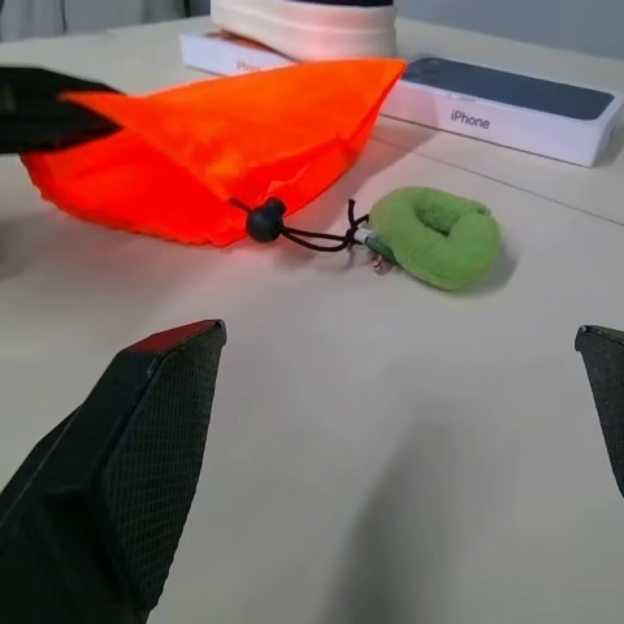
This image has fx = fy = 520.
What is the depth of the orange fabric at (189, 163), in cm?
26.7
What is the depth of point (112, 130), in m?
0.229
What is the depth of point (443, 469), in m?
0.147
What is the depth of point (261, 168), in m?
0.231
